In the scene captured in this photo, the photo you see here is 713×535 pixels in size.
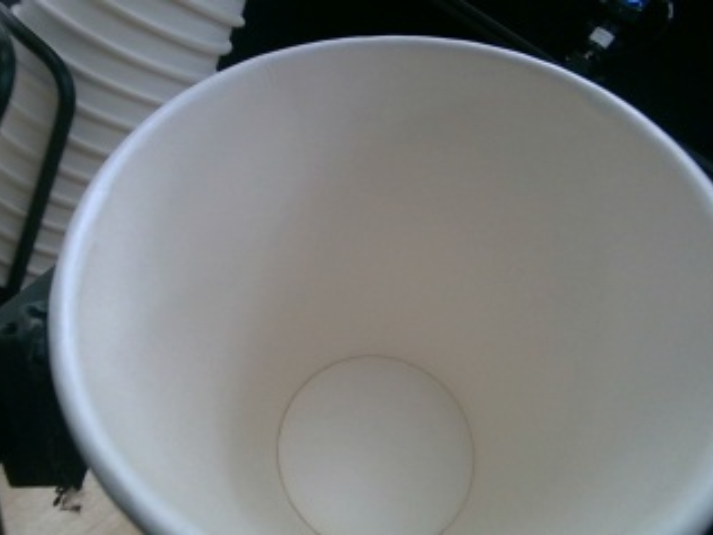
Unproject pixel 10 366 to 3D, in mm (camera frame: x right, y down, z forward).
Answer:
(-48, 14, 63)

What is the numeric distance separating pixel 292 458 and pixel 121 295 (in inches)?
2.84

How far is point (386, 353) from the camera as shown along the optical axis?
13.4cm

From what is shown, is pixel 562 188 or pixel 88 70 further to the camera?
pixel 88 70

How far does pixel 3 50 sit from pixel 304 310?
13.5cm

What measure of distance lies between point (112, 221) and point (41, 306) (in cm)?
1.7

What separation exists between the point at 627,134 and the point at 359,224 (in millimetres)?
54

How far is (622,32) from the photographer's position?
107.3cm

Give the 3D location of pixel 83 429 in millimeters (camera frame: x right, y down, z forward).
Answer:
(-33, 19, 55)

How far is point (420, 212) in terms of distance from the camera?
0.355 feet

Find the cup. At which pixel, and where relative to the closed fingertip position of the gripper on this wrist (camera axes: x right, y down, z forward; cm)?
(408, 310), offset (1.1, 0.5, 1.0)

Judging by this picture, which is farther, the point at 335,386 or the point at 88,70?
the point at 88,70

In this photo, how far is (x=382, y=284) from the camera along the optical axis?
4.73 inches

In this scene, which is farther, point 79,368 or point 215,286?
point 215,286

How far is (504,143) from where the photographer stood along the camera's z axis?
96mm

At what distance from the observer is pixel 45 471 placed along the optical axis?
0.07 meters

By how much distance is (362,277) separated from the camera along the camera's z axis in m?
0.12

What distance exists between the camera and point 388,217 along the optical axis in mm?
110

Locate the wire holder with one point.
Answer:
[67,108]
